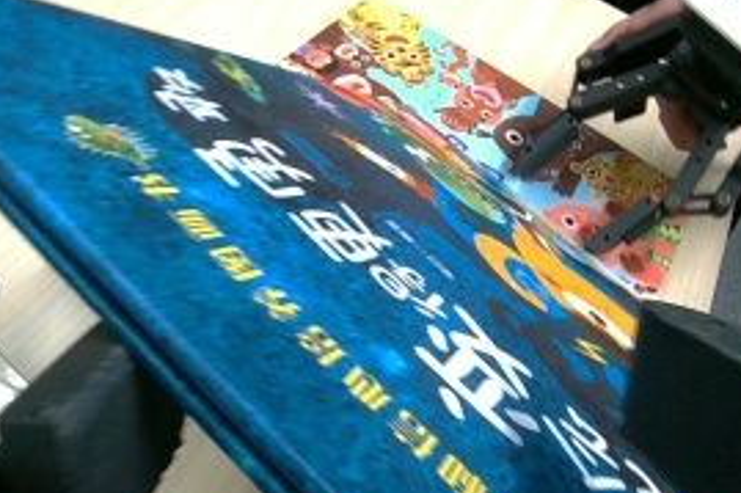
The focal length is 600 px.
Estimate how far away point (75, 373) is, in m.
0.070
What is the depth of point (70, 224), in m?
0.077
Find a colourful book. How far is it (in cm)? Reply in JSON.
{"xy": [378, 53], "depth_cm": 38.3}
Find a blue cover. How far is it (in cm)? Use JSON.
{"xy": [378, 331], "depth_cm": 10.1}
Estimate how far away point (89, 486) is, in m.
0.066
